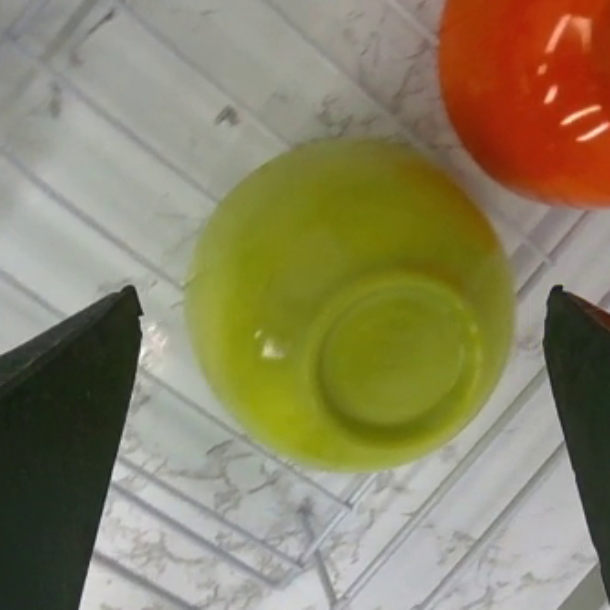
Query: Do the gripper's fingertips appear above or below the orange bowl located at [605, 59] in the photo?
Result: Below.
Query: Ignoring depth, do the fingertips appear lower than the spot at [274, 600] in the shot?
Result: No.
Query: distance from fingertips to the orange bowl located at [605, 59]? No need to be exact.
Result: 10 centimeters.
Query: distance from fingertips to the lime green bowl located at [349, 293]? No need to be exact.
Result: 4 centimeters.
